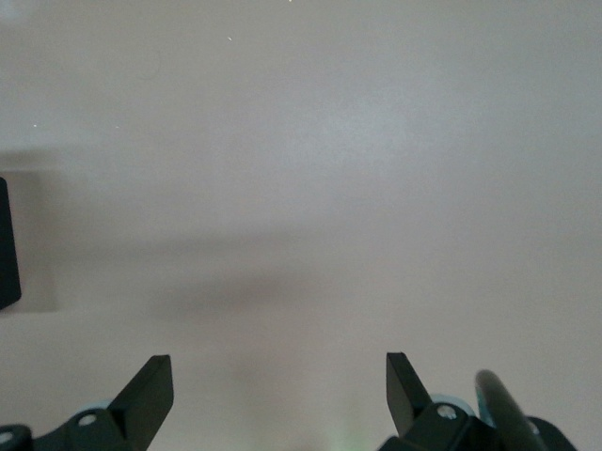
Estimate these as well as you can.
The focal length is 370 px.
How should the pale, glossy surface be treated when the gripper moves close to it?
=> Approach slowly and avoid scratching it.
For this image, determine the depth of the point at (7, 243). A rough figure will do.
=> From where the picture was taken, the point at (7, 243) is about 61 cm away.
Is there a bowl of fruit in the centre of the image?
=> No, there is not.
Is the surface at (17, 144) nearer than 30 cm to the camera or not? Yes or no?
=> No
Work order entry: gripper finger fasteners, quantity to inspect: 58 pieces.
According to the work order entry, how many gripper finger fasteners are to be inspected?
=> 58 pieces.
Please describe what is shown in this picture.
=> The picture shows a plain, pale, slightly glossy surface with black mechanical gripper parts along the bottom edge and part of a dark object at the left edge.
